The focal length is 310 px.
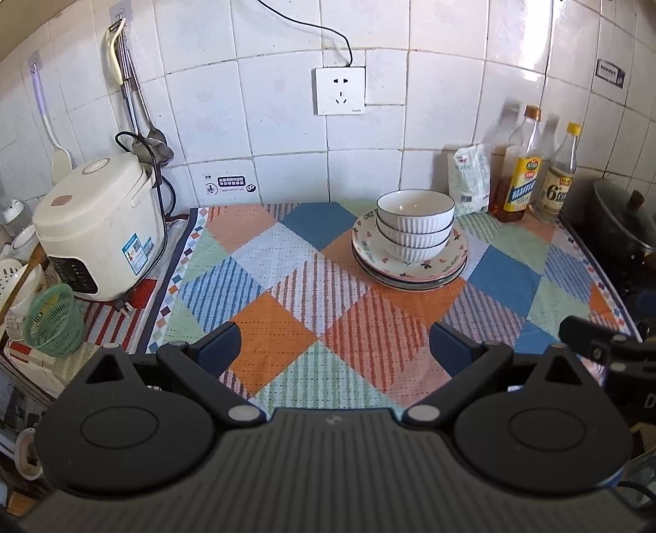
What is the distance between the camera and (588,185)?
58.8cm

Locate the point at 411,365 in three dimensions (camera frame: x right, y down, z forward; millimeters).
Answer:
(106, 148, 381)

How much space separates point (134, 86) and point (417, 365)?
2.245 ft

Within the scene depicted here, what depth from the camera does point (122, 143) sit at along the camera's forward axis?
1.661ft

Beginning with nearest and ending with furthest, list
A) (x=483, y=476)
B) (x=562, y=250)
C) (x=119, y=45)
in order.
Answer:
1. (x=483, y=476)
2. (x=119, y=45)
3. (x=562, y=250)

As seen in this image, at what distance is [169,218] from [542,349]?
0.789 meters

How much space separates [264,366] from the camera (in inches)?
15.33

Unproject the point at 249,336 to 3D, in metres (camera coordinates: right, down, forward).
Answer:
(-0.119, 0.119, 0.425)

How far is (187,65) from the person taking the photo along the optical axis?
0.436m

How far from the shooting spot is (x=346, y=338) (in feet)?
1.371

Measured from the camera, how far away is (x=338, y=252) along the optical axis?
21.42 inches

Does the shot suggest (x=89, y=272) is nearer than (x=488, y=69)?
Yes

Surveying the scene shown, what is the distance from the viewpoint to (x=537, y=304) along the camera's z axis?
17.05 inches

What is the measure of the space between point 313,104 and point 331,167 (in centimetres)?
13.7

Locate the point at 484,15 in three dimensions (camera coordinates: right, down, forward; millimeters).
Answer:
(271, -422, 364)

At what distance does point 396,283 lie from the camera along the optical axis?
0.440m

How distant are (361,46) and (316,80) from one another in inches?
3.96

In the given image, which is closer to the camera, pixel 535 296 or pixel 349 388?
pixel 349 388

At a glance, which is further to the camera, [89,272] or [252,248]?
[252,248]

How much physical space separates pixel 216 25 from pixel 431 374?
642 millimetres

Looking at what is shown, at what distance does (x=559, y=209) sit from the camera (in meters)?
0.560

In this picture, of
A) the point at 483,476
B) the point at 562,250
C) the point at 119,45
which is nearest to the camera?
the point at 483,476

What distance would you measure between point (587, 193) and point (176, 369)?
0.936 meters
